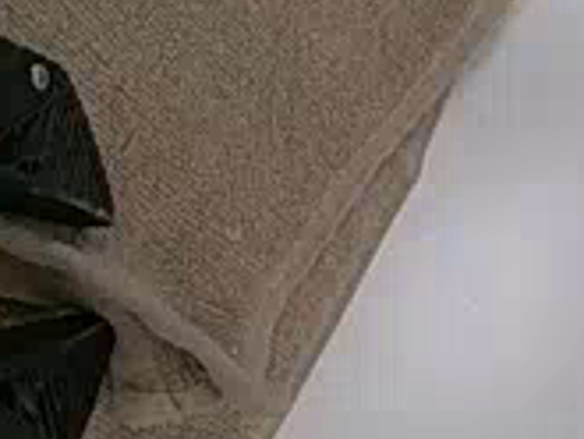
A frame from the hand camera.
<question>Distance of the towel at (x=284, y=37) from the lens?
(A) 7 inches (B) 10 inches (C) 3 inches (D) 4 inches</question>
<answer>B</answer>
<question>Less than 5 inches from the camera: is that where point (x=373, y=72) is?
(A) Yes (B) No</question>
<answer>B</answer>
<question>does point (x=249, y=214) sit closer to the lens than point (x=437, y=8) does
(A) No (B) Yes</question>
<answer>B</answer>
